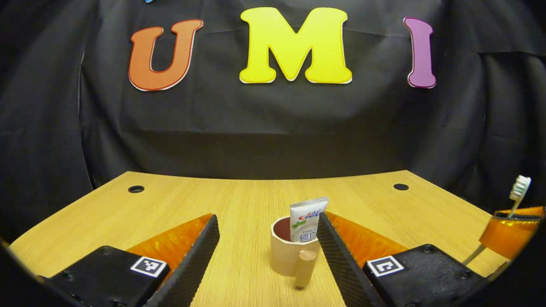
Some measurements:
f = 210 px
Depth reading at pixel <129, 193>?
It's 450 millimeters away.
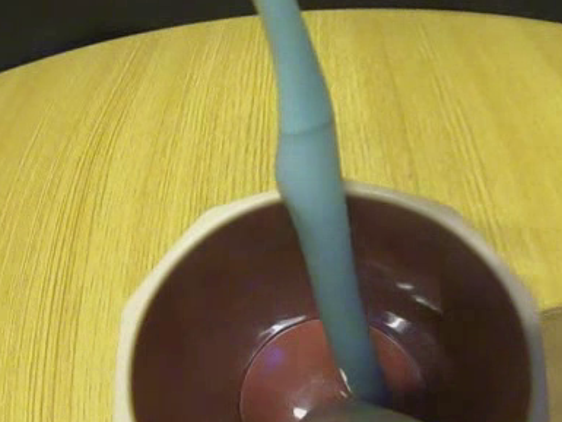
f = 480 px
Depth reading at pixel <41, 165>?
It's 382 millimeters away.
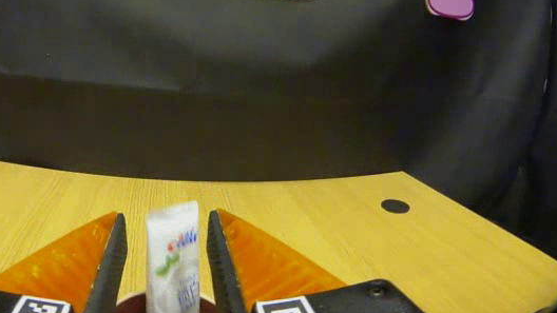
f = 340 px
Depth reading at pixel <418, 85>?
It's 594 millimeters away.
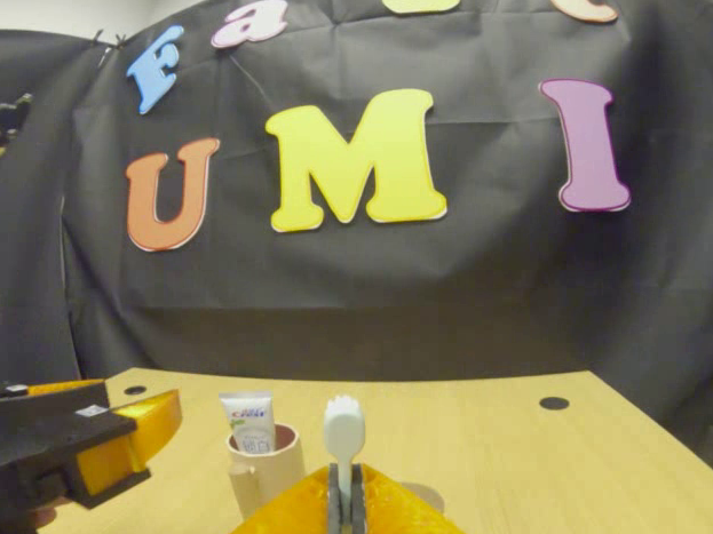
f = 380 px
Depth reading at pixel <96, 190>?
It's 904 millimeters away.
